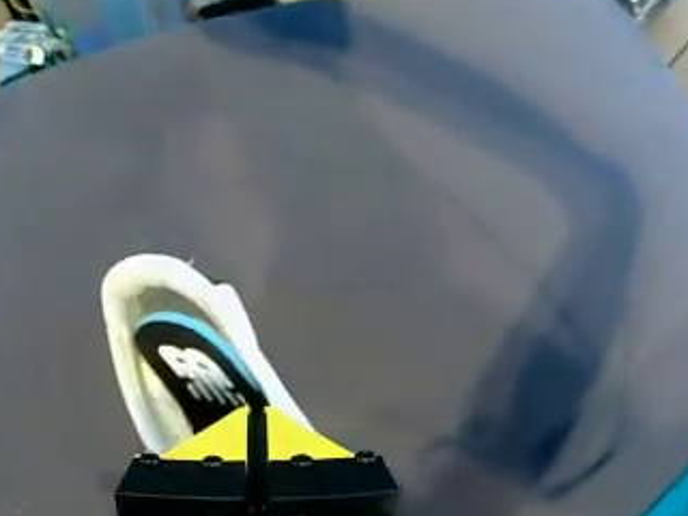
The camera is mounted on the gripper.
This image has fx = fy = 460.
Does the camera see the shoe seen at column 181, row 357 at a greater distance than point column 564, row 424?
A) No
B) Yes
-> A
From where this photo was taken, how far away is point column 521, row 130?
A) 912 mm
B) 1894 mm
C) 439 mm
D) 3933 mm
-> C
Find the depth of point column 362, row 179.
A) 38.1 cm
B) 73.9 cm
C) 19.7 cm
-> A
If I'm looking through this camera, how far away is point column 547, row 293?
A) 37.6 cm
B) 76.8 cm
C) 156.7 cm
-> A
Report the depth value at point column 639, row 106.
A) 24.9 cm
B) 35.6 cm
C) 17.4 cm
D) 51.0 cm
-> D
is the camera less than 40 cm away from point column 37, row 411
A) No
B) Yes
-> B
